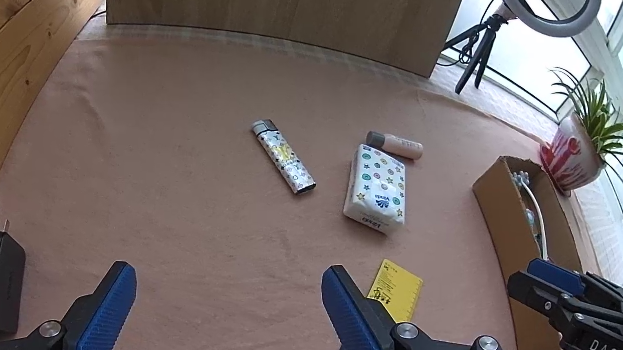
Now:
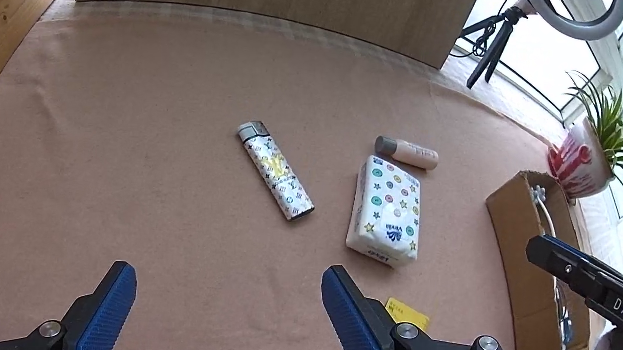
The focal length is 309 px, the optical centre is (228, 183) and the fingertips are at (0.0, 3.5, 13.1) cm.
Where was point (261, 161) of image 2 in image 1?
[271, 149]
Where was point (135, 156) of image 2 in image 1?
[168, 146]
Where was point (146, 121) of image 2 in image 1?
[176, 120]
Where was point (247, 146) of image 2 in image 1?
[260, 138]
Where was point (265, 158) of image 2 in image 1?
[274, 147]
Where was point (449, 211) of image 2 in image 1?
[436, 194]
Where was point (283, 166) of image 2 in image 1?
[290, 153]
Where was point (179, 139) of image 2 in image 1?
[204, 133]
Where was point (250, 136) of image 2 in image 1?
[262, 130]
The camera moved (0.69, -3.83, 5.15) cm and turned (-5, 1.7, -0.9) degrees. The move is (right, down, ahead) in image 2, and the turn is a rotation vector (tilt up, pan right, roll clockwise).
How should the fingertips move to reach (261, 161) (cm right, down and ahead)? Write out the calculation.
In image 1: (271, 149)
Lens distortion: small
With the camera's turn undone = (271, 149) rotated by (5, -1.7, 0.9) degrees = (263, 122)
Shift in y = 122 - 161 = -39 px
Pixels from centre = 122 - 183 = -61 px
Depth = (focal length * move down - pixels from centre * move ahead) / shift = (309 * (-3.83) - (-61) * 5.15) / (-39) = (-1183.47 - (-314.15)) / (-39) = -869.32 / (-39) = 22.3 cm
Right of the camera = (x - centre x) * depth / focal length = (261 - 228) * 22.3 / 309 = 2.4 cm
Down from the camera = (y - centre y) * depth / focal length = (161 - 183) * 22.3 / 309 = -1.6 cm
Offset = (right, down, depth) - fingertips = (2.4, -1.6, 22.3) - (0.0, 3.5, 13.1) = (2.4, -5.1, 9.2) cm
Would the fingertips close on that exact spot? no
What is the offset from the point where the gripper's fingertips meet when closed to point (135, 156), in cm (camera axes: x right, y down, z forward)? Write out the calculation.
In image 1: (168, 146)
Lens distortion: small
With the camera's turn undone = (168, 146) rotated by (5, -1.7, 0.9) degrees = (158, 117)
Shift in y = 117 - 156 = -39 px
Pixels from centre = 117 - 183 = -66 px
Depth = (focal length * move down - pixels from centre * move ahead) / shift = (309 * (-3.83) - (-66) * 5.15) / (-39) = (-1183.47 - (-339.9)) / (-39) = -843.57 / (-39) = 21.6 cm
Right of the camera ≈ -6.7 cm
Down from the camera ≈ -1.9 cm
Offset = (right, down, depth) - fingertips = (-6.7, -1.9, 21.6) - (0.0, 3.5, 13.1) = (-6.7, -5.4, 8.5) cm
Would the fingertips close on that exact spot? no
